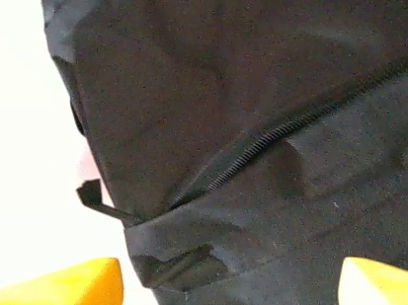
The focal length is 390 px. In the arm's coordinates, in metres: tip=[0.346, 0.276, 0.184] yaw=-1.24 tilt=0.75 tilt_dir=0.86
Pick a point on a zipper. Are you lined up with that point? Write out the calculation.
Zipper: at (305, 119)
Where the gripper would land if it went straight down: (327, 239)
Offset right in the image ≈ -0.001 m
Offset up in the image ≈ 0.055 m
Image right, in the arm's axes = (cos(yaw), sin(yaw)) = (cos(-1.24), sin(-1.24)) = (0.325, -0.946)
Image up, in the arm's axes = (-sin(yaw), cos(yaw)) = (0.946, 0.325)
Move = offset right × image right + offset up × image up = -0.001 × (0.325, -0.946) + 0.055 × (0.946, 0.325) = (0.052, 0.019) m
Goal = tip + move = (0.346, 0.276) + (0.052, 0.019) = (0.398, 0.295) m
Distance to move = √(0.052² + 0.019²) = 0.055 m
Lined up (within 0.02 m)? 0.055 ≥ 0.02, so no
